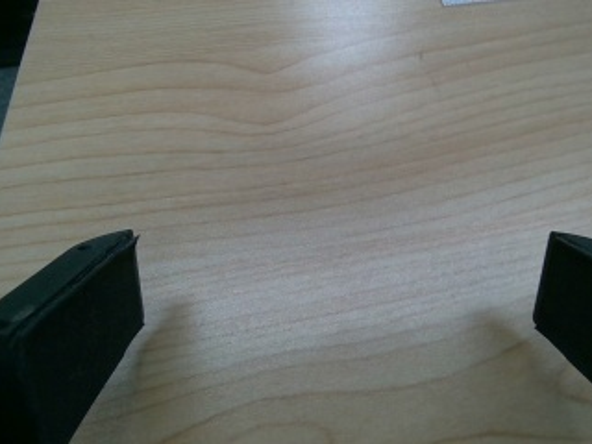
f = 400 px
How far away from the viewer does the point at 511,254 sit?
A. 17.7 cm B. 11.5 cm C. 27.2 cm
B.
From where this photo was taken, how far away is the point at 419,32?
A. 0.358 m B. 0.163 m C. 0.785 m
B.
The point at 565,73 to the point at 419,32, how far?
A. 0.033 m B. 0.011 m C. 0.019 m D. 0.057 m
D.
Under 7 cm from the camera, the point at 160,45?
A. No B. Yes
A.
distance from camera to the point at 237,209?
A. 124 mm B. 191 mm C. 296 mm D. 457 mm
A.
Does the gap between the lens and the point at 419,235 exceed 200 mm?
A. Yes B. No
B.
